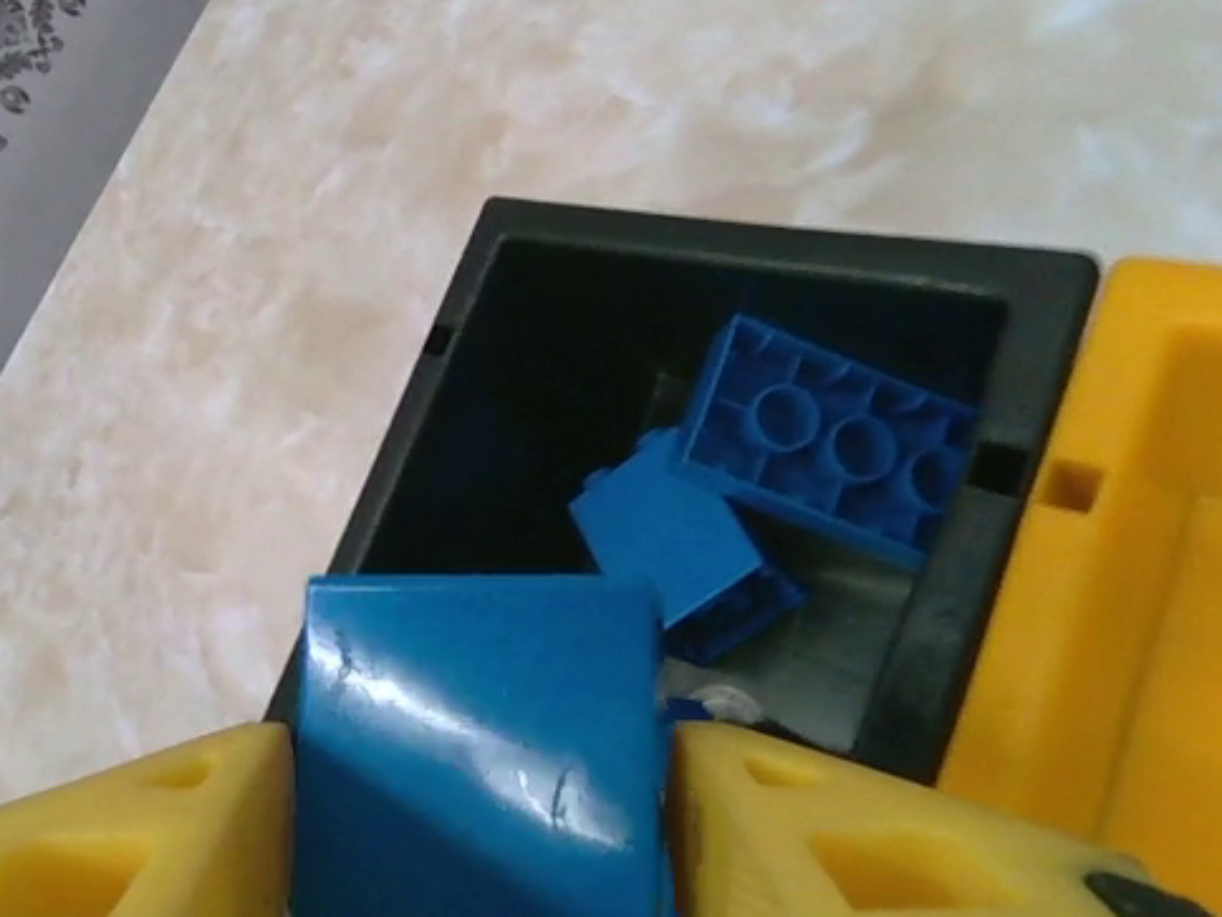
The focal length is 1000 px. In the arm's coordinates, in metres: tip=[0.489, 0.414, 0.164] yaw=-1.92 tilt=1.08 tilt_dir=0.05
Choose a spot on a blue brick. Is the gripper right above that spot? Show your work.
Blue brick: pixel (468, 728)
Going straight down, the gripper lands at: (479, 772)
Gap right in the picture ≈ 0.003 m
Gap up in the picture ≈ 0.002 m
Picture right, in the arm's axes = (cos(yaw), sin(yaw)) = (cos(-1.92), sin(-1.92)) = (-0.342, -0.940)
Picture up, in the arm's axes = (-sin(yaw), cos(yaw)) = (0.940, -0.342)
Move = gap right × picture right + gap up × picture up = 0.003 × (-0.342, -0.940) + 0.002 × (0.940, -0.342) = (0.001, -0.004) m
Goal = tip + move = (0.489, 0.414) + (0.001, -0.004) = (0.490, 0.410) m
Distance to move = √(0.001² + (-0.004)²) = 0.004 m
Lined up (within 0.02 m)? 0.004 < 0.02, so yes
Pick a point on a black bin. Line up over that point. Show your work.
Black bin: pixel (412, 413)
Going straight down, the gripper lands at: (479, 772)
Gap right in the picture ≈ -0.061 m
Gap up in the picture ≈ 0.084 m
Picture right, in the arm's axes = (cos(yaw), sin(yaw)) = (cos(-1.92), sin(-1.92)) = (-0.342, -0.940)
Picture up, in the arm's axes = (-sin(yaw), cos(yaw)) = (0.940, -0.342)
Move = gap right × picture right + gap up × picture up = -0.061 × (-0.342, -0.940) + 0.084 × (0.940, -0.342) = (0.100, 0.029) m
Goal = tip + move = (0.489, 0.414) + (0.100, 0.029) = (0.589, 0.443) m
Distance to move = √(0.100² + 0.029²) = 0.104 m
Lined up to begin with (within 0.02 m)? 0.104 ≥ 0.02, so no
